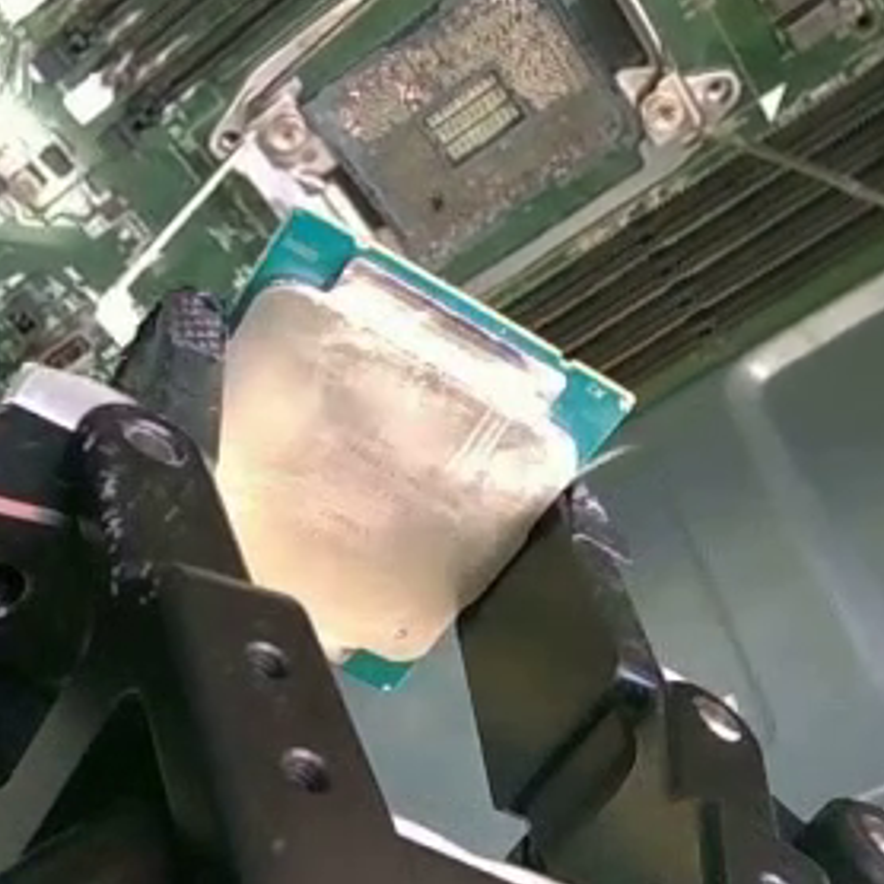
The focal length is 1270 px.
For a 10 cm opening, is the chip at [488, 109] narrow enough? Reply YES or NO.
YES
